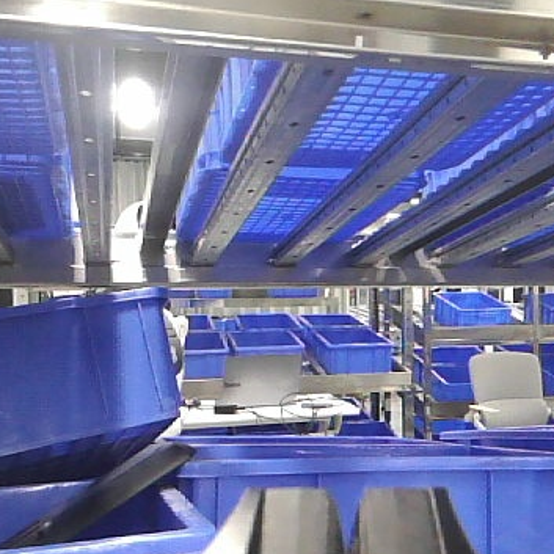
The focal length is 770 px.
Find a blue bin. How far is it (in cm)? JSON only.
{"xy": [46, 391], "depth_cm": 94.2}
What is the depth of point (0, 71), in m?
0.646
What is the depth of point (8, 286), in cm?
119.0
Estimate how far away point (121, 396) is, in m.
0.961
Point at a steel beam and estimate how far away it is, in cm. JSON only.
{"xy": [305, 88], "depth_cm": 62.2}
